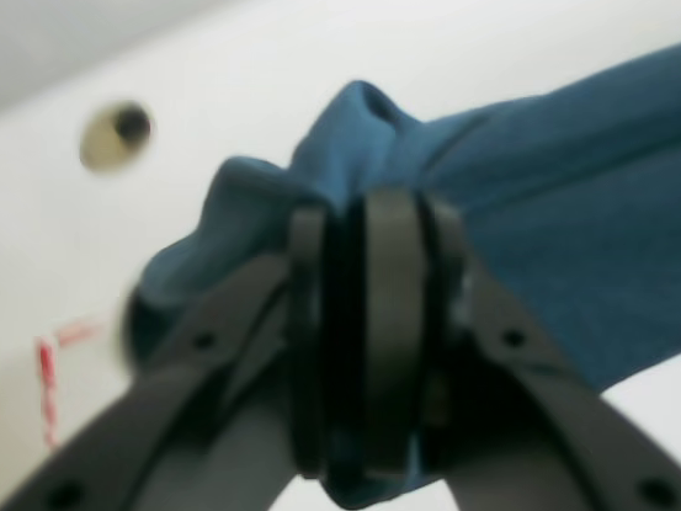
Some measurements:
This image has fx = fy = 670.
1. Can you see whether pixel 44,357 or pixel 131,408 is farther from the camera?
Pixel 44,357
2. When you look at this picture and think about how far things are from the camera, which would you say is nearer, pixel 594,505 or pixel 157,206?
Pixel 594,505
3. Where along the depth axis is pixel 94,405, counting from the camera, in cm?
43.7 cm
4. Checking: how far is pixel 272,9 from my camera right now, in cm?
51.3 cm
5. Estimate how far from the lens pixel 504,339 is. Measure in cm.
8.7 cm
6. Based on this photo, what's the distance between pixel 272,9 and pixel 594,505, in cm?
50.5 cm
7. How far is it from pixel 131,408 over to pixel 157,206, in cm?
42.6 cm
